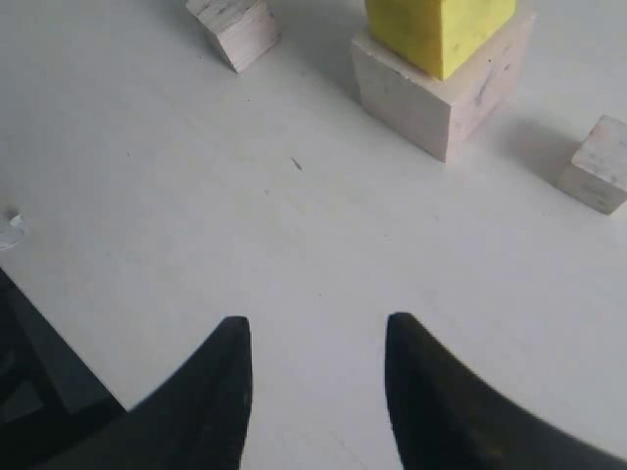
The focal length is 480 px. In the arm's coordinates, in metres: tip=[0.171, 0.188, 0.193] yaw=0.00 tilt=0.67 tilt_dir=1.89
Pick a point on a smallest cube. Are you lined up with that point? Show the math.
Smallest cube: at (600, 165)
Spot straight below the gripper: (383, 354)
Error right in the image ≈ 0.132 m
Error up in the image ≈ 0.110 m
Image right, in the arm's axes = (cos(yaw), sin(yaw)) = (cos(0.00), sin(0.00)) = (1.000, 0.000)
Image up, in the arm's axes = (-sin(yaw), cos(yaw)) = (0.000, 1.000)
Move = error right × image right + error up × image up = 0.132 × (1.000, 0.000) + 0.110 × (0.000, 1.000) = (0.132, 0.110) m
Target = tip + move = (0.171, 0.188) + (0.132, 0.110) = (0.303, 0.298) m
Length of the move = √(0.132² + 0.110²) = 0.172 m
Lined up (within 0.02 m)? 0.172 ≥ 0.02, so no
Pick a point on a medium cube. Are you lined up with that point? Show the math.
Medium cube: at (234, 28)
Spot straight below the gripper: (383, 354)
Error right in the image ≈ -0.110 m
Error up in the image ≈ 0.248 m
Image right, in the arm's axes = (cos(yaw), sin(yaw)) = (cos(0.00), sin(0.00)) = (1.000, 0.000)
Image up, in the arm's axes = (-sin(yaw), cos(yaw)) = (0.000, 1.000)
Move = error right × image right + error up × image up = -0.110 × (1.000, 0.000) + 0.248 × (0.000, 1.000) = (-0.110, 0.248) m
Target = tip + move = (0.171, 0.188) + (-0.110, 0.248) = (0.061, 0.436) m
Length of the move = √((-0.110)² + 0.248²) = 0.271 m
Lined up (within 0.02 m)? 0.271 ≥ 0.02, so no
